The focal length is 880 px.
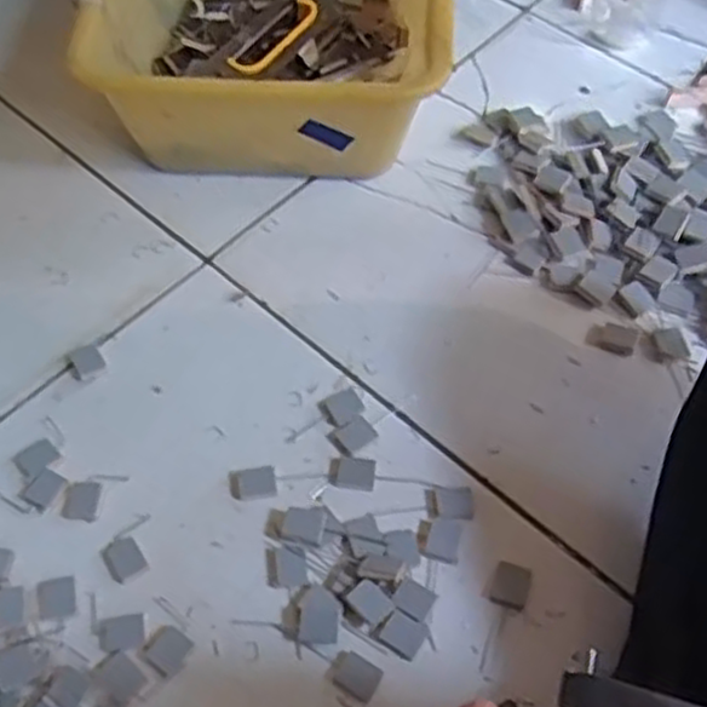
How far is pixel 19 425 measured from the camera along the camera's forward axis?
0.587 m

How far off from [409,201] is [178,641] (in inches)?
14.87

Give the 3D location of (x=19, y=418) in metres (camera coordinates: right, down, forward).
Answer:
(-0.227, 0.044, 0.590)

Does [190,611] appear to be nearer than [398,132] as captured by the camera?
Yes

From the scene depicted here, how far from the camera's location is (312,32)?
2.366 ft

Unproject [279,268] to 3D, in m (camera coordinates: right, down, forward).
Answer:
(-0.056, -0.064, 0.664)

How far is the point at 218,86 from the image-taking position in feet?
1.994

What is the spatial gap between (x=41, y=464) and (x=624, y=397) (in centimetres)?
39.1

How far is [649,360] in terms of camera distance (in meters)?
0.624

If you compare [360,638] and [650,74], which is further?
[650,74]

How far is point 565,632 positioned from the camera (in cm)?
52.5

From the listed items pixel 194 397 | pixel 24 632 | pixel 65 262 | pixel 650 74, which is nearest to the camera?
pixel 24 632

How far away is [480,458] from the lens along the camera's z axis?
58.4 centimetres

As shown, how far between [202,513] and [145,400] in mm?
94

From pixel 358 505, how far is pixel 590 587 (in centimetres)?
14.8

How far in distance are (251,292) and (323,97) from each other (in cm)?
14.8

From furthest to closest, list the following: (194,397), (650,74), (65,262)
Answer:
(650,74), (65,262), (194,397)

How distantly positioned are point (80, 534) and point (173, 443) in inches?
3.28

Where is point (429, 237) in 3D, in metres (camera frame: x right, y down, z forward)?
(0.058, -0.089, 0.686)

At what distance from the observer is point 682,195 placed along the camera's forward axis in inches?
26.82

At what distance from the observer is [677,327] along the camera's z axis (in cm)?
63.8

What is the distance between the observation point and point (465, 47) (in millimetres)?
808

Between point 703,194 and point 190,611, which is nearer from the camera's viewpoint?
point 190,611
